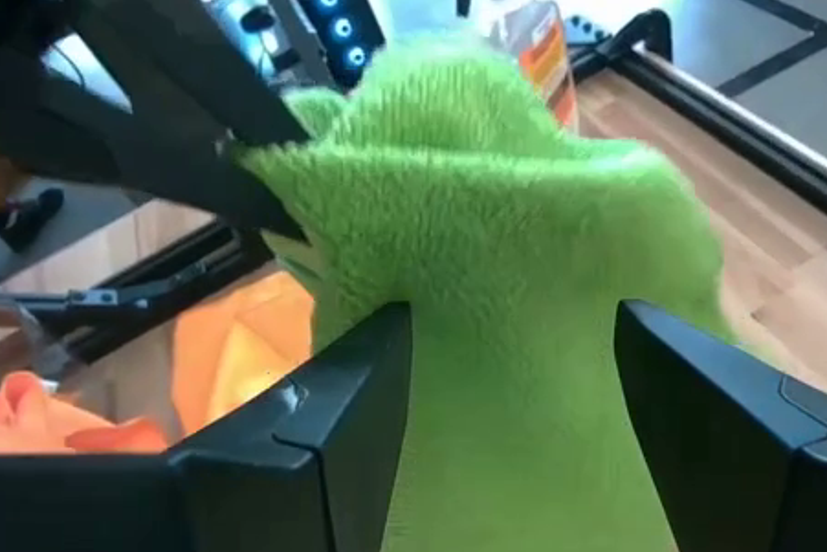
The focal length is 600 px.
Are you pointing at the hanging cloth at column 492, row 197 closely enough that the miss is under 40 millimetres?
yes
